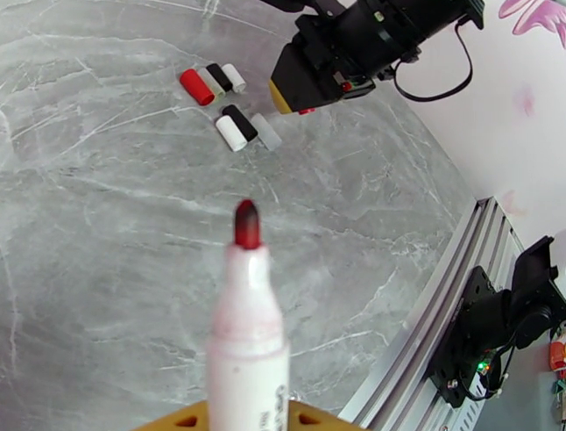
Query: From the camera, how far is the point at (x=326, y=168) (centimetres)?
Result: 37.7 centimetres.
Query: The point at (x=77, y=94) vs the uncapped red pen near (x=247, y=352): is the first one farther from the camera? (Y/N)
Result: Y.
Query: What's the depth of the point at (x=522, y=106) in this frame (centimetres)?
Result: 49.8 centimetres.
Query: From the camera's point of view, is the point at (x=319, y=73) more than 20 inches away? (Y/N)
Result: N.
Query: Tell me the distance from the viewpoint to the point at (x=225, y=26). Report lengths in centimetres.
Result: 41.4 centimetres.
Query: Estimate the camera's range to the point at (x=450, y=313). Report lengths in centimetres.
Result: 38.4 centimetres.
